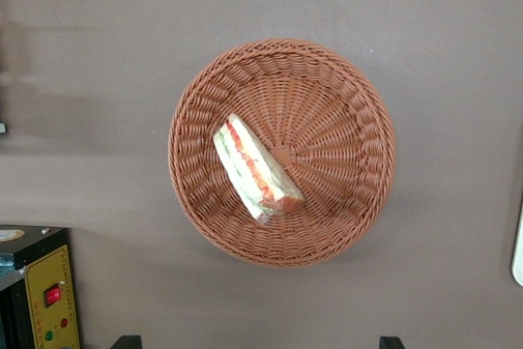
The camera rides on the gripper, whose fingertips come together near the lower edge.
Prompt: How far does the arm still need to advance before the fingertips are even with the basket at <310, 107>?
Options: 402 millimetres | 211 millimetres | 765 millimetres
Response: 402 millimetres

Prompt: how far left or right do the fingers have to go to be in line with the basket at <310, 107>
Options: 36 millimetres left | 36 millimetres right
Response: 36 millimetres right

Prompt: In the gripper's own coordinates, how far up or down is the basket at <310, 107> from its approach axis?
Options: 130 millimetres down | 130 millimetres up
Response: 130 millimetres up

